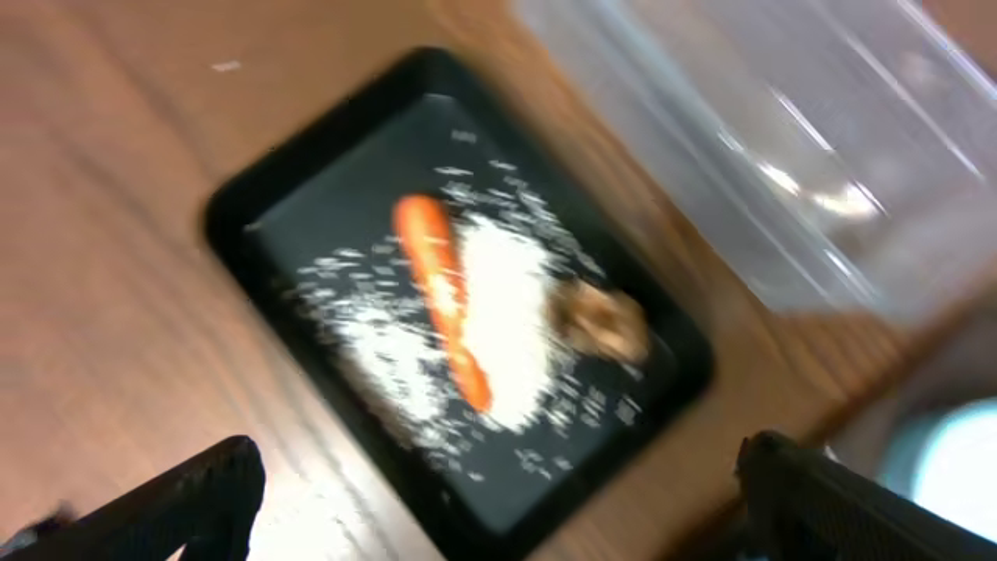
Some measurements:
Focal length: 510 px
The gap between the jaw tips and the black tray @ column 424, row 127 is about 11.3 in.
The axial distance from the jaws to the carrot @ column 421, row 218 is 8.6 in.
Seen from the wrist camera, the carrot is offset from the fingertips by 1.9 in to the left.
